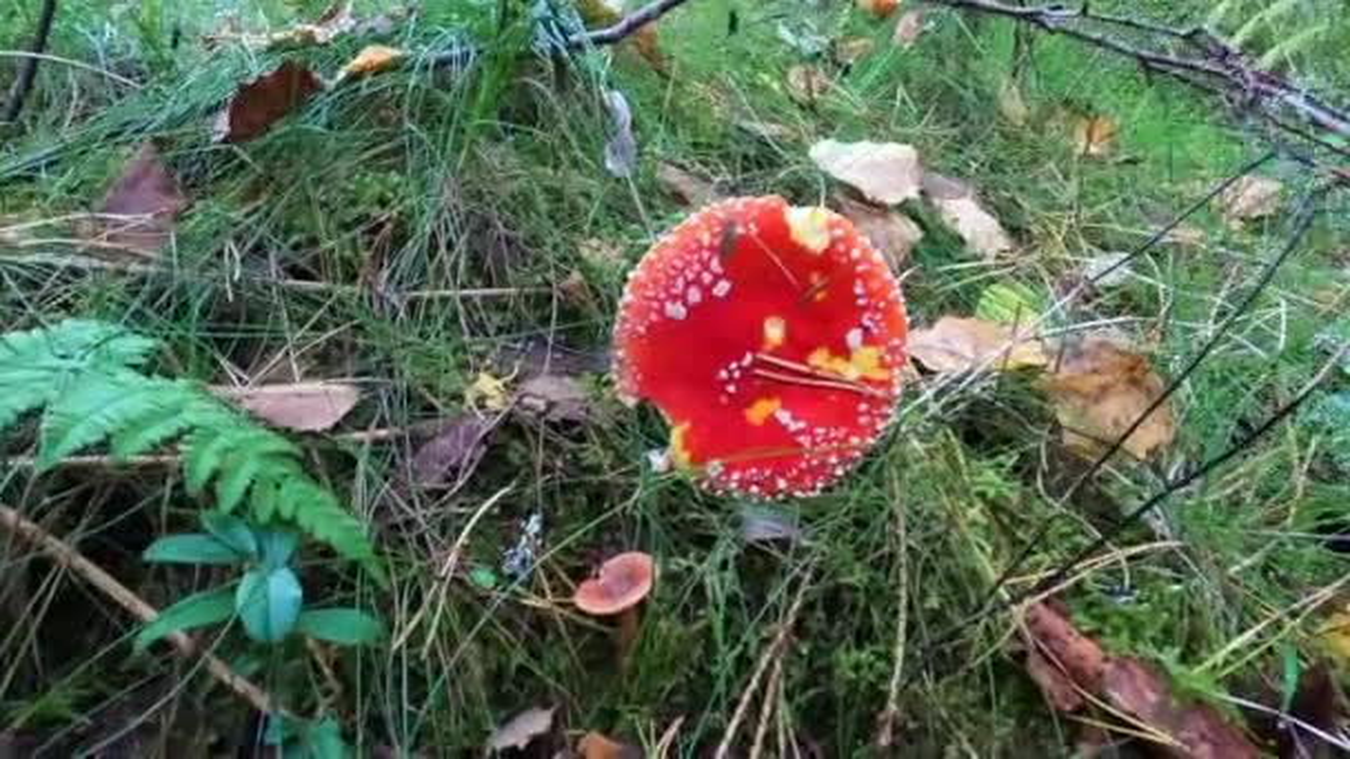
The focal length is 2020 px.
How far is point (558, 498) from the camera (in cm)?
76.3
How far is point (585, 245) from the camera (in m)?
0.852
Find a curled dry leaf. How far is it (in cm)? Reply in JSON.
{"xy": [296, 402], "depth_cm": 75.6}
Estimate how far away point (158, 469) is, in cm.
72.8
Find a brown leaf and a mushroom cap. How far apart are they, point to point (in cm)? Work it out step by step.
Brown leaf: at (973, 347), depth ≈ 83.7 cm
Mushroom cap: at (764, 345), depth ≈ 78.1 cm
Offset across the image ≈ 8.9 cm
Depth offset = 83.7 - 78.1 = 5.6 cm
Total distance = √(offset across the image² + depth offset²) = √(8.9² + 5.6²) = 10.5 cm
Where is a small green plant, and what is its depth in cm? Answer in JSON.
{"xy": [252, 591], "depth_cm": 68.5}
